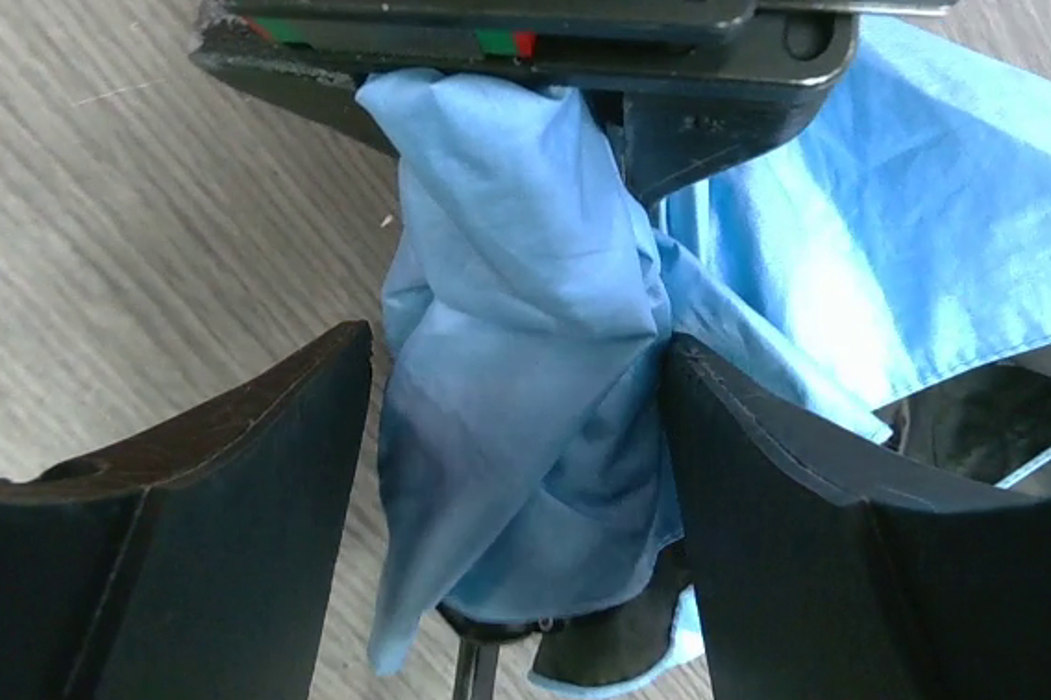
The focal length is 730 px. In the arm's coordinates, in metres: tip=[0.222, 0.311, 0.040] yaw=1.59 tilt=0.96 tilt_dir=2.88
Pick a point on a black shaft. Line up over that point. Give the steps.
Black shaft: at (474, 678)
Going straight down, the gripper lands at: (512, 347)
Error right in the image ≈ -0.004 m
Error up in the image ≈ -0.073 m
Image right, in the arm's axes = (cos(yaw), sin(yaw)) = (cos(1.59), sin(1.59)) = (-0.019, 1.000)
Image up, in the arm's axes = (-sin(yaw), cos(yaw)) = (-1.000, -0.019)
Move = error right × image right + error up × image up = -0.004 × (-0.019, 1.000) + (-0.073) × (-1.000, -0.019) = (0.073, -0.003) m
Goal = tip + move = (0.222, 0.311) + (0.073, -0.003) = (0.295, 0.308) m
Length of the move = √(0.073² + (-0.003)²) = 0.073 m
Lined up to begin with (within 0.02 m)? 0.073 ≥ 0.02, so no
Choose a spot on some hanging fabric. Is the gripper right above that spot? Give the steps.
Hanging fabric: at (524, 354)
Going straight down, the gripper lands at: (512, 347)
Error right in the image ≈ -0.008 m
Error up in the image ≈ 0.001 m
Image right, in the arm's axes = (cos(yaw), sin(yaw)) = (cos(1.59), sin(1.59)) = (-0.019, 1.000)
Image up, in the arm's axes = (-sin(yaw), cos(yaw)) = (-1.000, -0.019)
Move = error right × image right + error up × image up = -0.008 × (-0.019, 1.000) + 0.001 × (-1.000, -0.019) = (-0.001, -0.008) m
Goal = tip + move = (0.222, 0.311) + (-0.001, -0.008) = (0.221, 0.303) m
Length of the move = √((-0.001)² + (-0.008)²) = 0.008 m
Lined up (within 0.02 m)? 0.008 < 0.02, so yes
